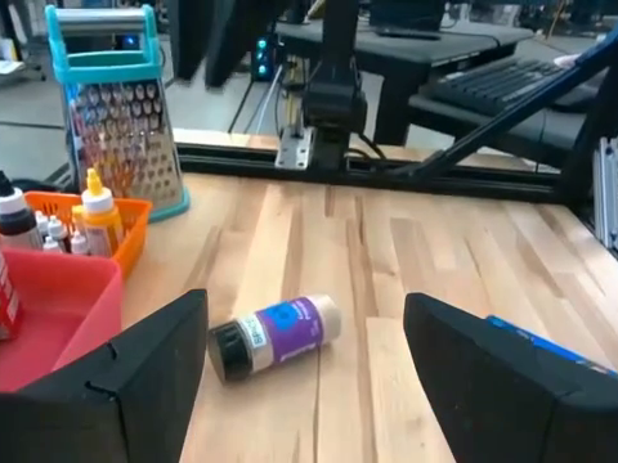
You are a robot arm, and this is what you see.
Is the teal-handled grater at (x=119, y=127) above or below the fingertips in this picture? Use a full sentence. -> In the picture, the teal-handled grater at (x=119, y=127) is above the fingertips.
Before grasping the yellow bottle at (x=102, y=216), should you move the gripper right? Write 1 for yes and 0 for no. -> 0
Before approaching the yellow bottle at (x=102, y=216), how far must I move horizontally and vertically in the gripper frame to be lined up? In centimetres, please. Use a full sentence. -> Aligning the claw with the yellow bottle at (x=102, y=216) in the gripper's own frame takes 17.5 cm left and 6.6 cm down.
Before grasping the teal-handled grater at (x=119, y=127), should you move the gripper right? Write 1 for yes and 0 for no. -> 0
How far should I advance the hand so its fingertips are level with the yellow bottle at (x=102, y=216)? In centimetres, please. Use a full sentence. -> The along-axis distance from the fingertips to the yellow bottle at (x=102, y=216) works out to 29.0 cm.
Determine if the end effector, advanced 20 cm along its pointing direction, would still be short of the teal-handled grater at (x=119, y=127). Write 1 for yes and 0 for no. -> 1
